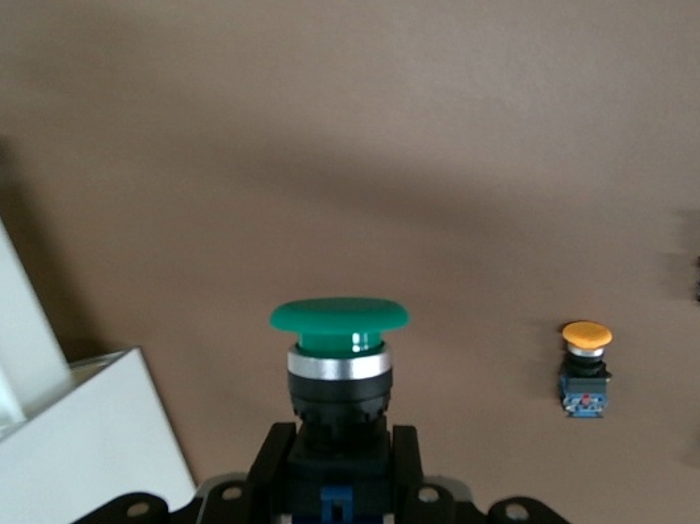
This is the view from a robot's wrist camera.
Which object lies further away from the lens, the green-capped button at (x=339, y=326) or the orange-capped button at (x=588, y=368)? The orange-capped button.
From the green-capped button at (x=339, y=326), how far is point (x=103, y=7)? 42.2 cm.
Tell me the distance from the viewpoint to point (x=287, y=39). 42.2 cm.
